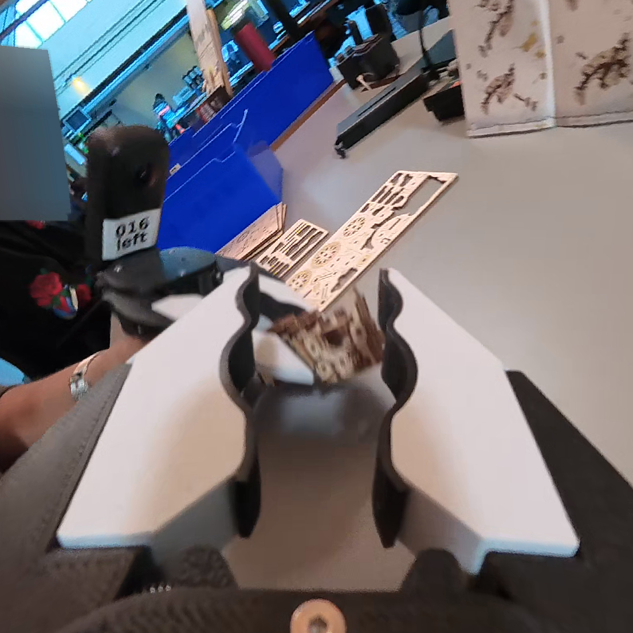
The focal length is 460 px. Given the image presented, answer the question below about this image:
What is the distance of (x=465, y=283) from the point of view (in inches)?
10.60

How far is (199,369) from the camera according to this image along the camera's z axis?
92mm

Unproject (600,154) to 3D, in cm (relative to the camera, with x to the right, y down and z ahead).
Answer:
(16.8, -9.6, 26.9)

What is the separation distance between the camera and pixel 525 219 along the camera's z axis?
274 millimetres

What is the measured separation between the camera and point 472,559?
6.4 centimetres

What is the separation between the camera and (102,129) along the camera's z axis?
257 mm

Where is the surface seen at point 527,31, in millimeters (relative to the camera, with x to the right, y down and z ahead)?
(142, -192, 306)

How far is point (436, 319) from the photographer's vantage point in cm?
10.7

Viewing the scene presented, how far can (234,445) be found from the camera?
0.076m

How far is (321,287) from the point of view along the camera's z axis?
0.381 metres

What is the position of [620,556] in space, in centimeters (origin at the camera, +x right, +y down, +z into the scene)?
(4.0, 3.2, 6.1)

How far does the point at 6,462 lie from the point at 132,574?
0.429 m

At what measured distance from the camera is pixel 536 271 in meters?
0.238
